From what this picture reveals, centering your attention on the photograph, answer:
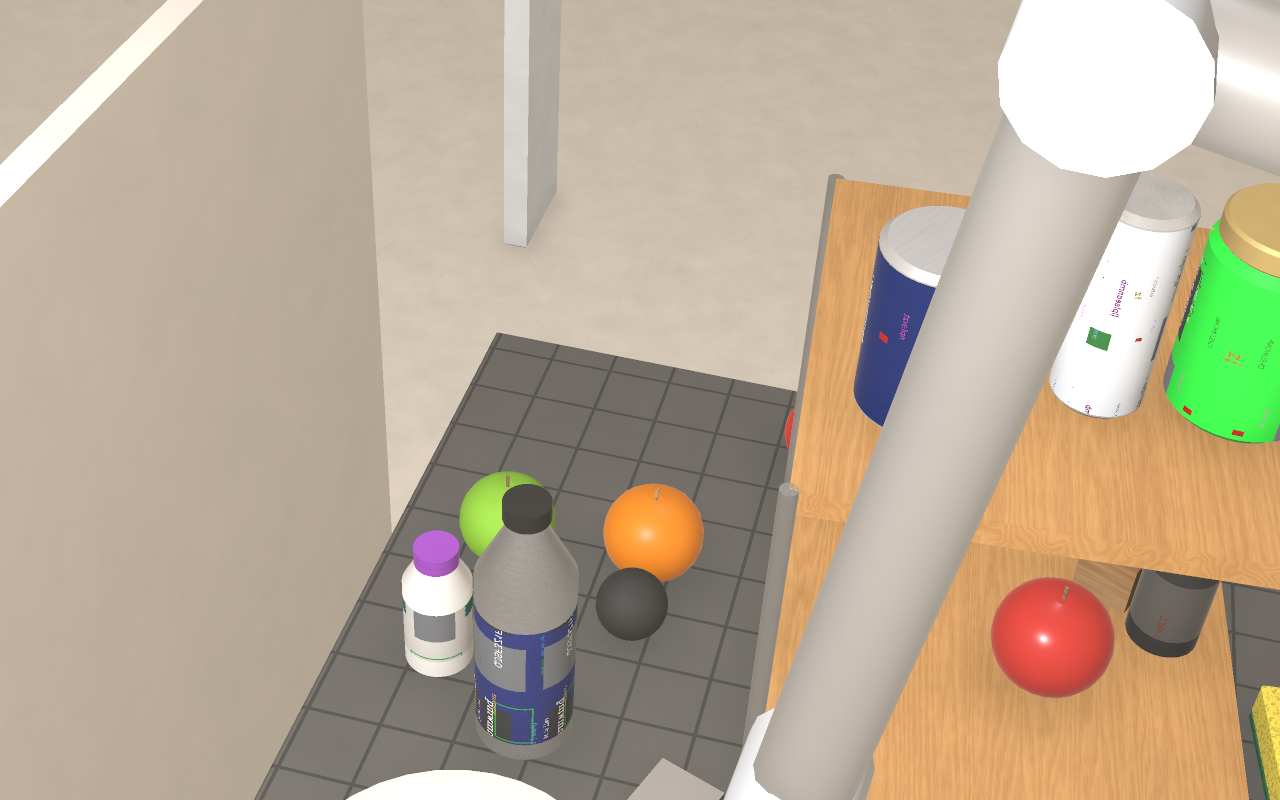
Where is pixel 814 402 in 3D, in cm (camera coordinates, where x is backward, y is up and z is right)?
(-96.6, -0.1, 9.8)

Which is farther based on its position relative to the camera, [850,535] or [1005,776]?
[1005,776]

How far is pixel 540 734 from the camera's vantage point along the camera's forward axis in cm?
111.3

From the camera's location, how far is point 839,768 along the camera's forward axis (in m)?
0.825

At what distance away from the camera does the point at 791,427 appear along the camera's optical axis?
1333 mm

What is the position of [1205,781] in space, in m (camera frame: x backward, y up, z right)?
(-1.120, -0.247, 0.367)

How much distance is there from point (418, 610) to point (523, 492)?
158mm

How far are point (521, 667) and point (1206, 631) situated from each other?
1.635 feet

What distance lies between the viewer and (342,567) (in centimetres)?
154.5

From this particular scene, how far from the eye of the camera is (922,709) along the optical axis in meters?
1.153

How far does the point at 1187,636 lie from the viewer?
3.899ft

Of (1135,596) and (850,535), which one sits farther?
(1135,596)

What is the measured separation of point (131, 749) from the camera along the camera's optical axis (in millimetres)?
1166

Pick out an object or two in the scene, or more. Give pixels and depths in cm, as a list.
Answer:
- ball (631, 604): 117.7 cm

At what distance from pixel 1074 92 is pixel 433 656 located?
28.20 inches

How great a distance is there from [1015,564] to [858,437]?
0.368m

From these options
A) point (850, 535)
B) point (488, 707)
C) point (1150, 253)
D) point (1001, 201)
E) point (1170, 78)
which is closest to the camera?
point (1170, 78)

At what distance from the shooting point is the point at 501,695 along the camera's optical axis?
42.87 inches
